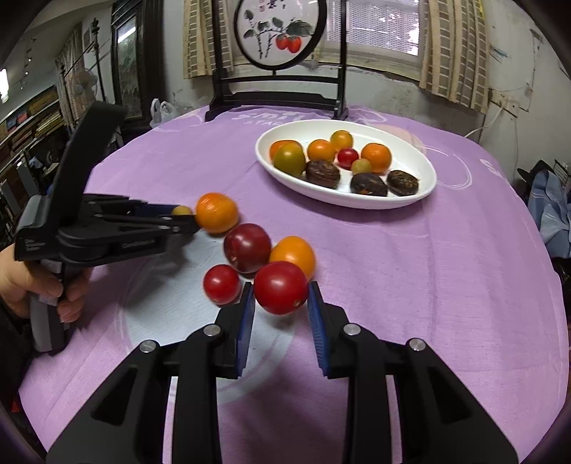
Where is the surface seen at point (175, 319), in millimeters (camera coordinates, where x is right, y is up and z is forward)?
(-82, -66, 145)

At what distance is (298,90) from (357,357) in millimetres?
1220

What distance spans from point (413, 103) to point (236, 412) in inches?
46.88

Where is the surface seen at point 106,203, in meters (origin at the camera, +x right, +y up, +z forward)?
(-0.158, 0.027, 0.149)

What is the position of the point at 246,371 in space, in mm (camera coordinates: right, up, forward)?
(-23, -90, 121)

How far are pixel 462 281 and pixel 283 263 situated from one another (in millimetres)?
174

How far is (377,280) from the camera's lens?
0.167 m

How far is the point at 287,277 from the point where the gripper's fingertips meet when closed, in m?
0.026

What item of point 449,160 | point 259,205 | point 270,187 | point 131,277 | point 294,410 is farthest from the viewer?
point 449,160

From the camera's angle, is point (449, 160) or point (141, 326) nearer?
point (141, 326)

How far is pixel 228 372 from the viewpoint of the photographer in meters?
0.060

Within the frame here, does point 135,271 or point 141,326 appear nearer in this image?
point 141,326

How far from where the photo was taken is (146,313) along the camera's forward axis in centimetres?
14.6

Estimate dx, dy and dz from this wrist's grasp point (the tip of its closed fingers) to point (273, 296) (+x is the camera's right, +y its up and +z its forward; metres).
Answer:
(-0.006, 0.006, -0.025)

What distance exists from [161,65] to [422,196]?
5.928ft

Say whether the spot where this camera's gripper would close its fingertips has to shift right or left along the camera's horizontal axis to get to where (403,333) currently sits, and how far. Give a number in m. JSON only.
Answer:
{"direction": "right", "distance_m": 0.087}

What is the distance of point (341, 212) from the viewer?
22.7cm

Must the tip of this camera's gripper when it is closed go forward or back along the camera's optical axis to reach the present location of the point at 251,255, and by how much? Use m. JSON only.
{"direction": "forward", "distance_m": 0.028}

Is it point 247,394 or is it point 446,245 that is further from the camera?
point 446,245

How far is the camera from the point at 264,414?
9.9cm

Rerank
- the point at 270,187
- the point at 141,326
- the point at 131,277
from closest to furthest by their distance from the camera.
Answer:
the point at 141,326
the point at 131,277
the point at 270,187

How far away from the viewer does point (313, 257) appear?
0.514 ft

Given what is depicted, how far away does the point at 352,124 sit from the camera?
0.356 m

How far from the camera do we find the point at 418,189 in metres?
0.229

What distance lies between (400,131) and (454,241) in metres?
0.309

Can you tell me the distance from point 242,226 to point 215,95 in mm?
530

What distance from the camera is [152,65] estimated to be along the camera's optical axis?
962 mm
